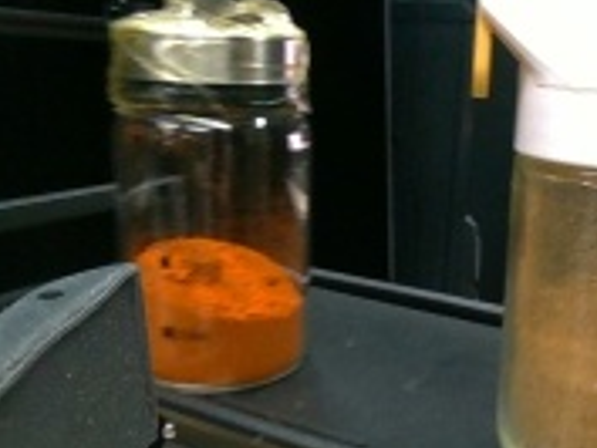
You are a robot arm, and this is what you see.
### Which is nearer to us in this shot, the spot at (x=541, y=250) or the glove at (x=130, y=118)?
No glove in view

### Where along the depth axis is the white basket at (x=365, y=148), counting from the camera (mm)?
No white basket visible

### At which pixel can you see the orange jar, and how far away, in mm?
(x=210, y=197), 213 mm

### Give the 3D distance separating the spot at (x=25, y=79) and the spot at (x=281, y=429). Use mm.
1175 mm

